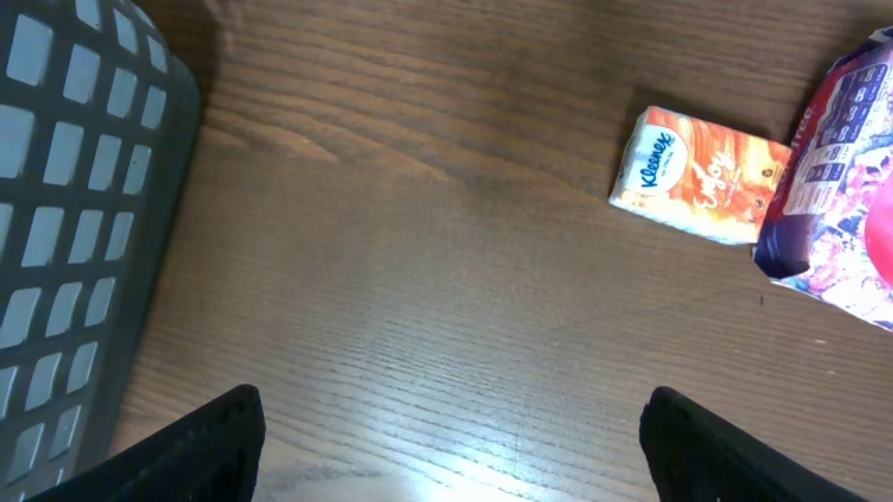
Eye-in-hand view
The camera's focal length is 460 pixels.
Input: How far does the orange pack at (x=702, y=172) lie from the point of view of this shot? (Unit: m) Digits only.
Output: 0.229
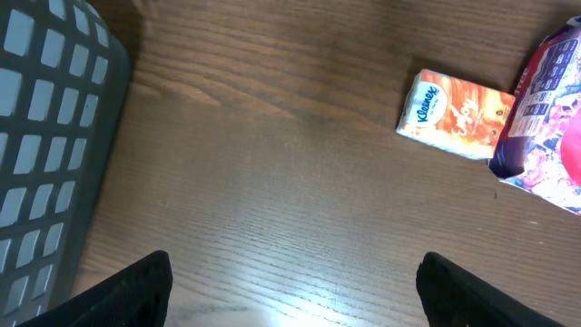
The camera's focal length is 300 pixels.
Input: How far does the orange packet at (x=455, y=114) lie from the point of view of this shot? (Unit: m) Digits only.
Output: 0.229
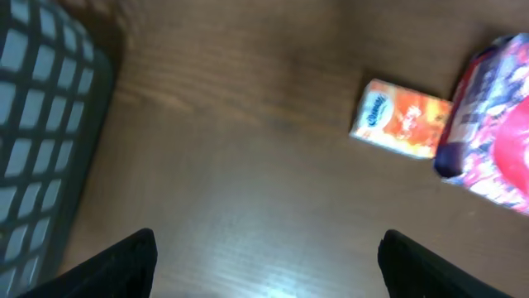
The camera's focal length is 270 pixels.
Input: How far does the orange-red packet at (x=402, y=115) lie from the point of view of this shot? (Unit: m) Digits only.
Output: 0.238
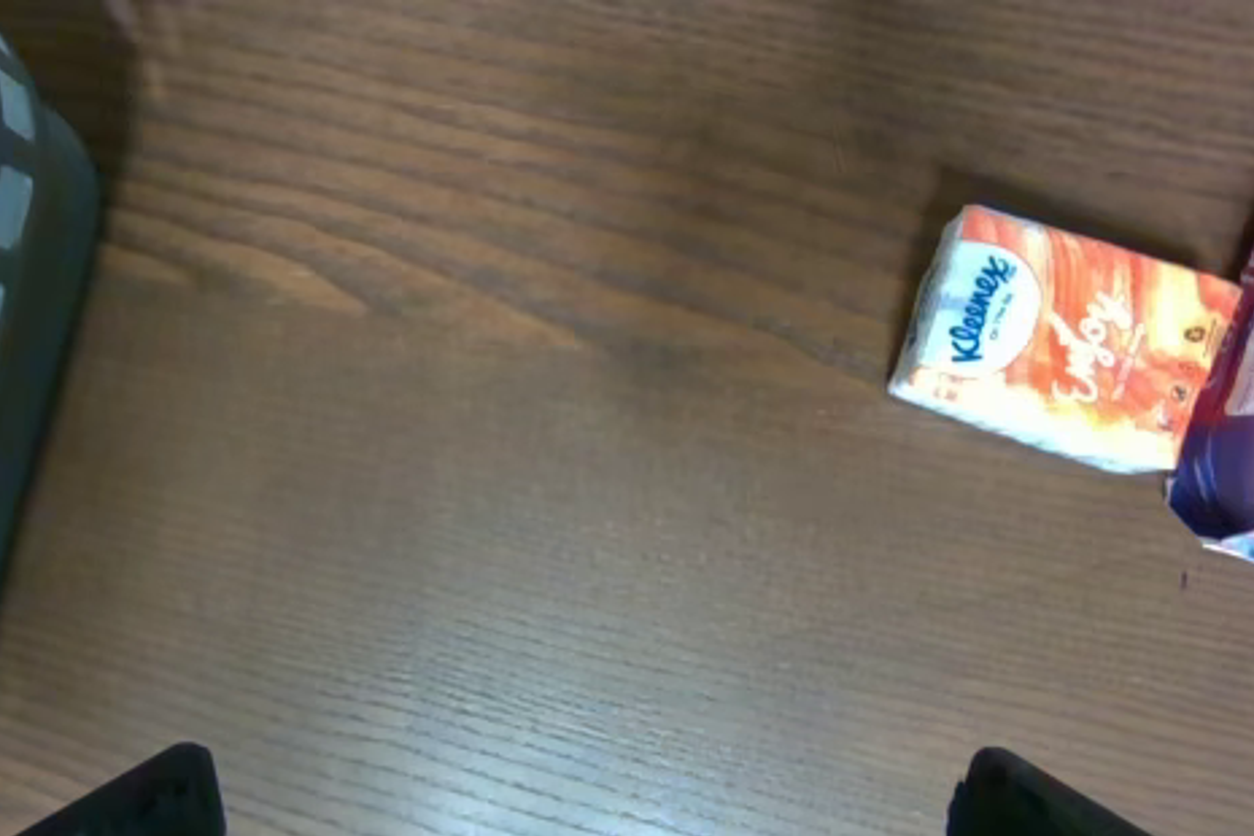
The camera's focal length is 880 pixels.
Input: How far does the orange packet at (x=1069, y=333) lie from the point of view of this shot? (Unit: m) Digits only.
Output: 0.229
